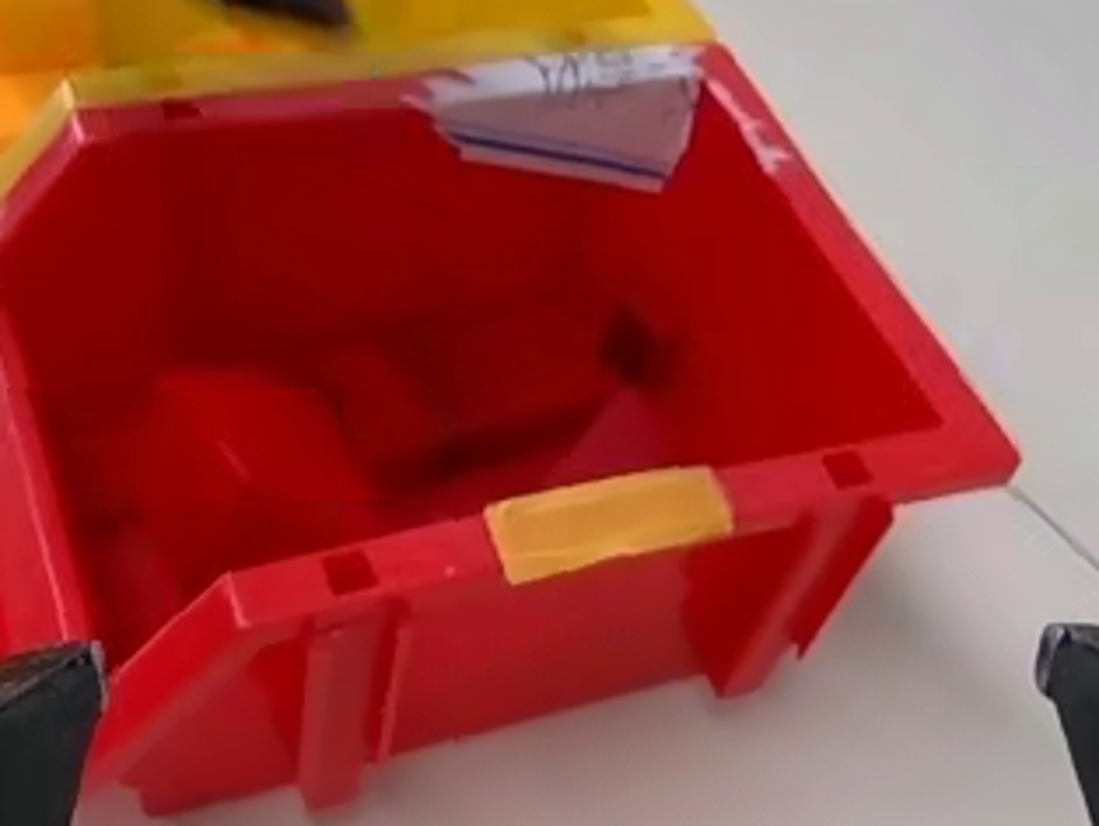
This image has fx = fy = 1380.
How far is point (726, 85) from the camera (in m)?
0.285
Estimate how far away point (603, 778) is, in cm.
27.7
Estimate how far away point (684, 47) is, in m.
0.288
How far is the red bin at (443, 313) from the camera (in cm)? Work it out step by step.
Physical size ≈ 12.6 cm
Edge pixels: (395, 83), (529, 716)
Size in pixels = √((529 - 395)² + (716 - 83)²) = 647 px
Distance = focal length · physical size / size in pixels = 1380 · 12.6 / 647 = 26.9 cm
